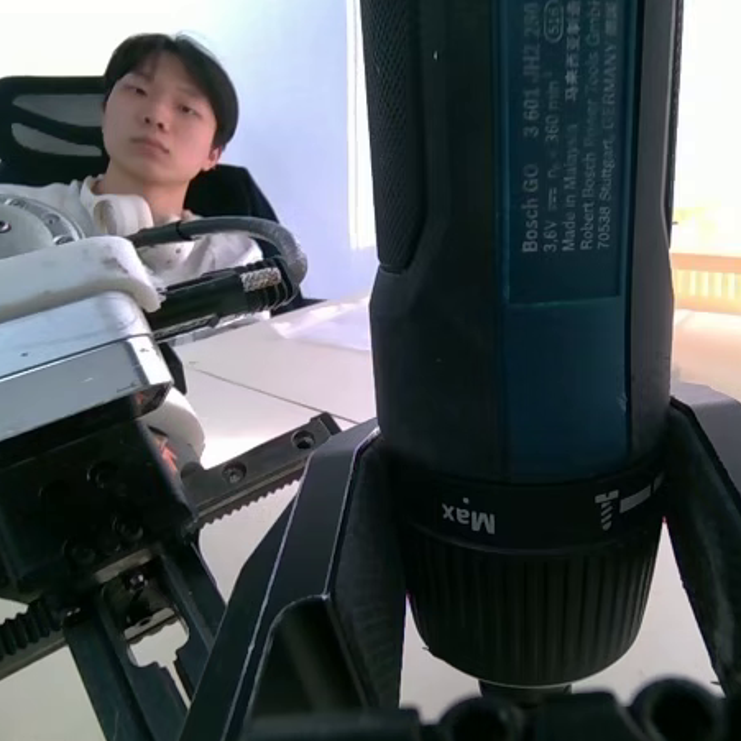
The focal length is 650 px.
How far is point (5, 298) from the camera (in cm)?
9.5
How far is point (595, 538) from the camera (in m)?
0.08
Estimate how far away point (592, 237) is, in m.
0.07
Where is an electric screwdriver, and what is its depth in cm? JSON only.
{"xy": [521, 119], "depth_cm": 6.1}
